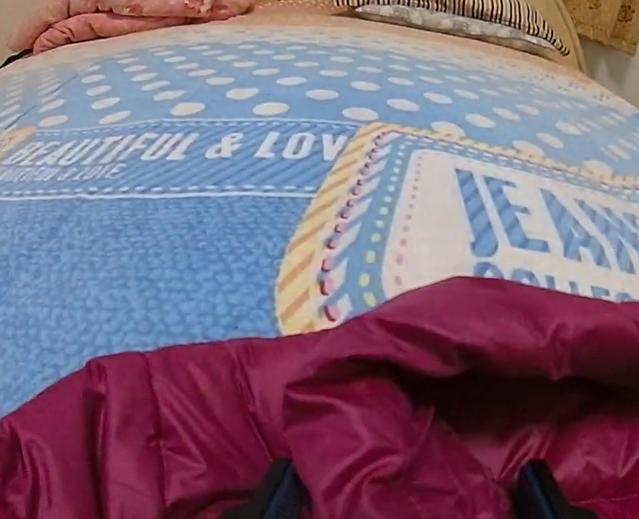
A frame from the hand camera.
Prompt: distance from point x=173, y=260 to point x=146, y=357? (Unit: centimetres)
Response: 6.7 cm

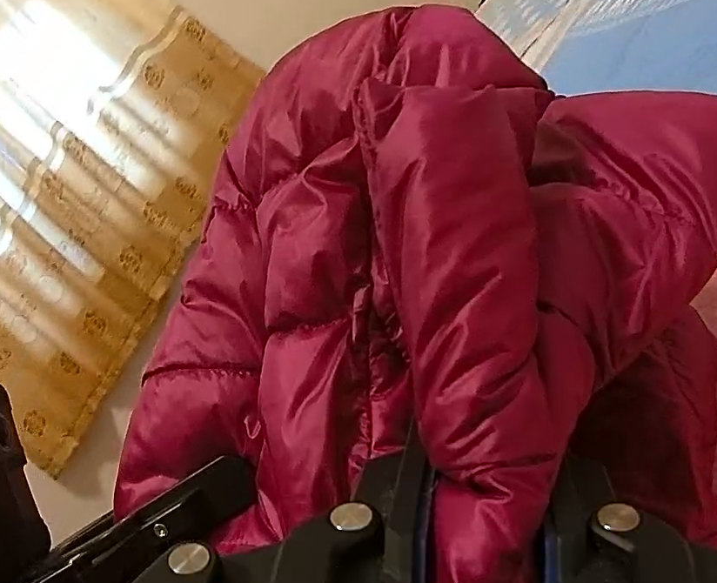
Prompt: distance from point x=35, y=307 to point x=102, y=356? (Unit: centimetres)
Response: 26.8 cm

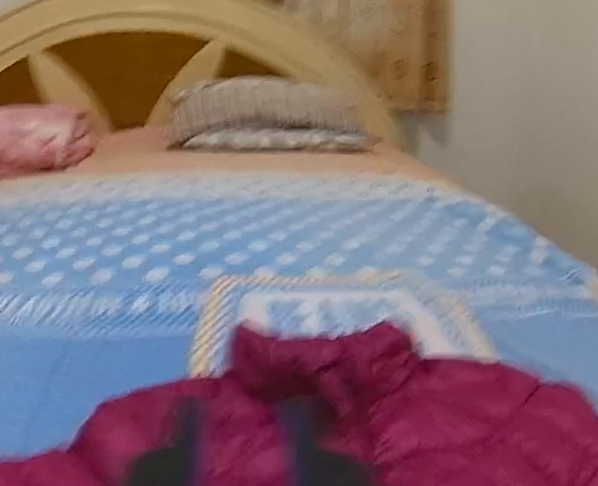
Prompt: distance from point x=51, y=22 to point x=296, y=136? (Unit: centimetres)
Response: 87.2 cm

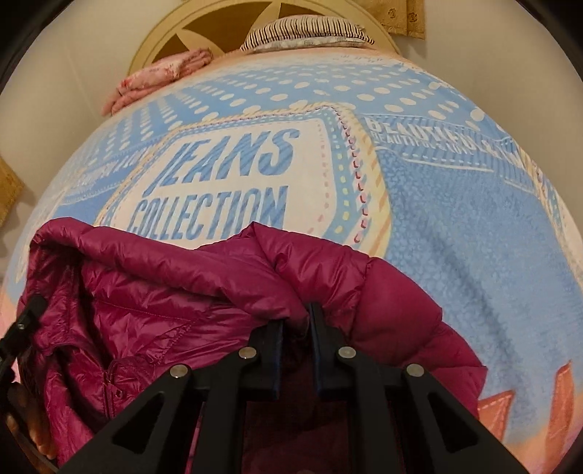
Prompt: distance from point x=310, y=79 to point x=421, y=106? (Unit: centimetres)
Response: 21.8 cm

